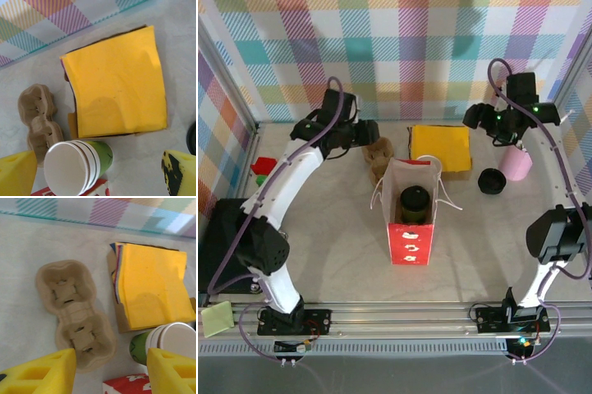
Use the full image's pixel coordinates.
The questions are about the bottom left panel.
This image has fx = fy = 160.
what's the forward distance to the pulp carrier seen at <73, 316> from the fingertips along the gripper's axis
About 7.0 inches.
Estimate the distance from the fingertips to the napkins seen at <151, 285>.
About 13.1 inches.
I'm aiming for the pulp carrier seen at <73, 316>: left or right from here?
Left.
